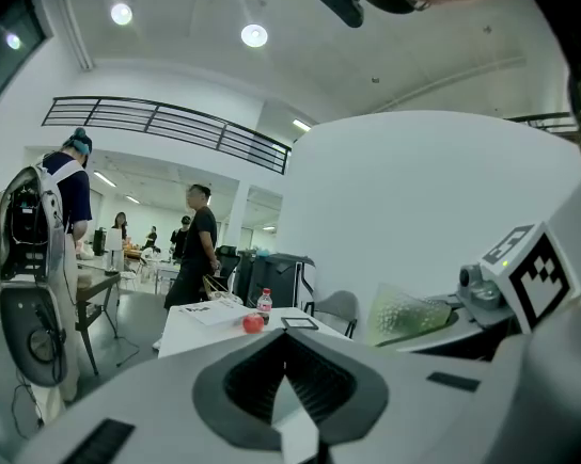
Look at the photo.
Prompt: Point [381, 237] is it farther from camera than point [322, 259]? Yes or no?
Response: No.

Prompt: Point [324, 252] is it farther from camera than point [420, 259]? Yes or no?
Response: Yes.

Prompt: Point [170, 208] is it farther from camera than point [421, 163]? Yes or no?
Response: Yes.

